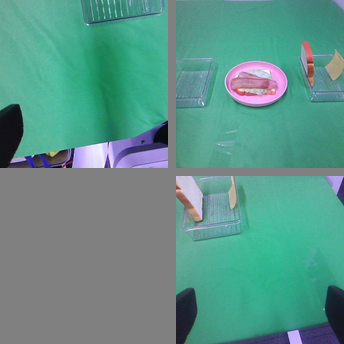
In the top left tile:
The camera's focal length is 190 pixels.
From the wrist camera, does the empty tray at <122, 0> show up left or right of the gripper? I'm going with right.
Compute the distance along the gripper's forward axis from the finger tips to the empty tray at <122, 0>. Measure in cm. Looks like 28.2 centimetres.
